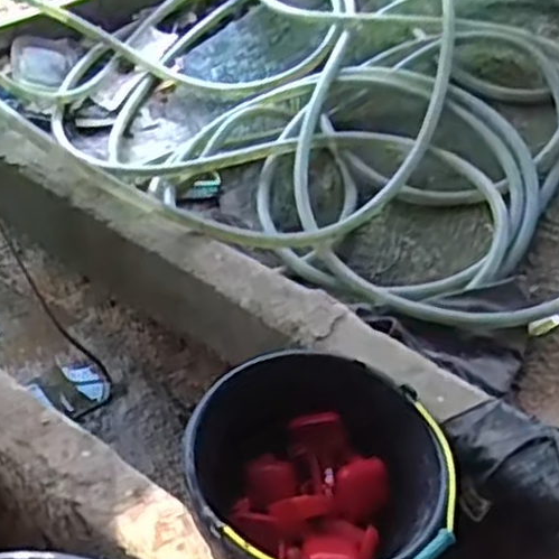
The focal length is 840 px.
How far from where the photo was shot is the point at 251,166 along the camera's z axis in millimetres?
1462

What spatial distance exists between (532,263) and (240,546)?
0.689m

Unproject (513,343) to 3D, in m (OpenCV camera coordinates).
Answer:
(0.324, 0.089, 1.179)

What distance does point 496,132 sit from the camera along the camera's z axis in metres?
1.352

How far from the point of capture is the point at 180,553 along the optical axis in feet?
2.702

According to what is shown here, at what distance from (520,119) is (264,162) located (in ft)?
1.440

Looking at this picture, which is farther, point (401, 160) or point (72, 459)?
point (401, 160)

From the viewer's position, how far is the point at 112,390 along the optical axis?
123.6 cm

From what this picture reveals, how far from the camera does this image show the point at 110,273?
1.251m

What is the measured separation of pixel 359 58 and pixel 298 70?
4.80 inches

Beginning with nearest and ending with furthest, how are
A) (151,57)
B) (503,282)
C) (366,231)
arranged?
(503,282), (366,231), (151,57)

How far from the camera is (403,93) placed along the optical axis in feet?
4.792

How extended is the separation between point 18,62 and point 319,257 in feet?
2.500

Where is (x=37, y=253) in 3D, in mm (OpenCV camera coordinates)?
(-386, -41, 1322)

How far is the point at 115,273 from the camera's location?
4.084ft

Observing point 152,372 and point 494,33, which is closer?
point 152,372

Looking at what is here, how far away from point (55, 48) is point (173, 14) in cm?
27.2

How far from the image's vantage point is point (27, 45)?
164.0 cm

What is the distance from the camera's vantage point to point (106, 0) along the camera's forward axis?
5.684ft

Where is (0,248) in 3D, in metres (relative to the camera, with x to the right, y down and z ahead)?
(-0.459, -0.052, 1.362)

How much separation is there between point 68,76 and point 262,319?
0.829 m

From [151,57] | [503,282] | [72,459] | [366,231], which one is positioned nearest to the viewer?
[72,459]

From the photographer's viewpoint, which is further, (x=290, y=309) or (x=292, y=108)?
(x=292, y=108)
